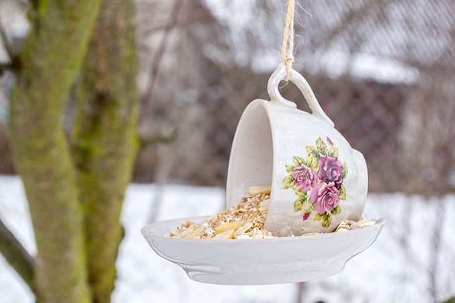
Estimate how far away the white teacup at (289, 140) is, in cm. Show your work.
Endpoints: (282, 63), (281, 236)
True size ≈ 9.4 cm
Size in the image = √((282 − 281)² + (236 − 63)²) = 173 px
Focal length ≈ 1340 px
Distance = focal length × true size / size in the image = 1340 × 9.4 / 173 = 72.8 cm
